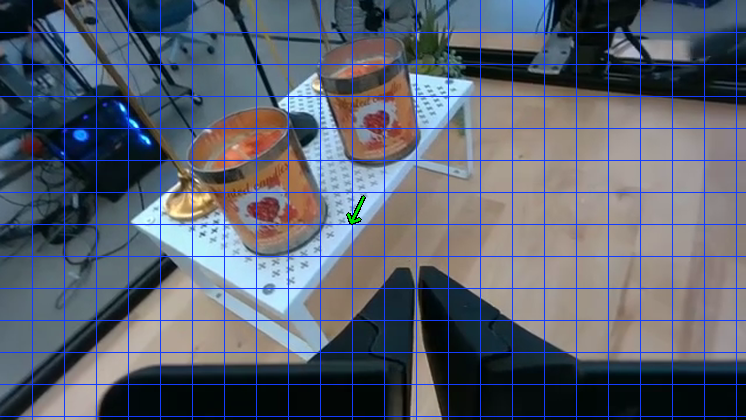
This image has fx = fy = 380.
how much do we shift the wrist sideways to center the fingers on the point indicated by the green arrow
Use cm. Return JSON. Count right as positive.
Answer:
{"right_cm": -3}
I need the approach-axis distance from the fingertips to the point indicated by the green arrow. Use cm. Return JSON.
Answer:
{"answer_cm": 19}
